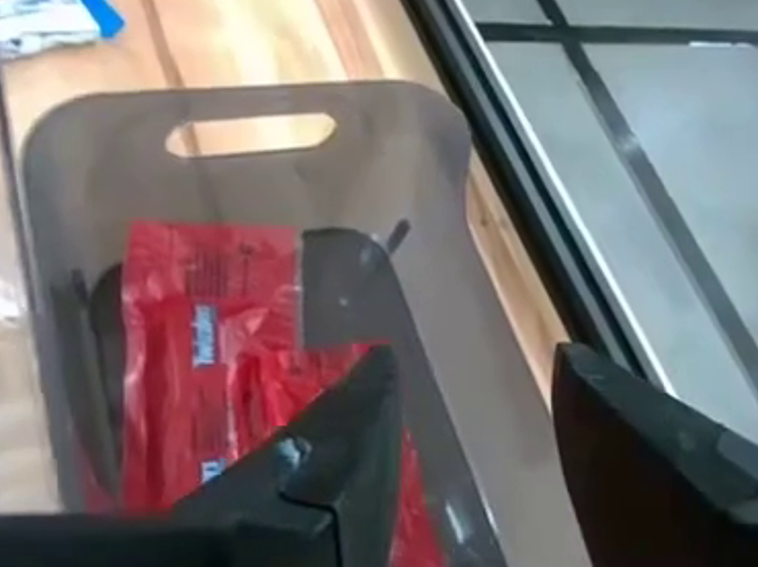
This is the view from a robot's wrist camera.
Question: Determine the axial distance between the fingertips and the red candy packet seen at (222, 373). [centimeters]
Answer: The axial distance from the jaws to the red candy packet seen at (222, 373) is 10.7 centimeters.

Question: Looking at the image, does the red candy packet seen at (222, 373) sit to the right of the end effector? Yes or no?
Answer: No.

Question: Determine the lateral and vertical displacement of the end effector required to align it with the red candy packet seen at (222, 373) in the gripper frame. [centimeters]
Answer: In gripper coordinates, pointing the fingers straight at the red candy packet seen at (222, 373) calls for a shift of 8.3 centimeters left and 6.0 centimeters down.

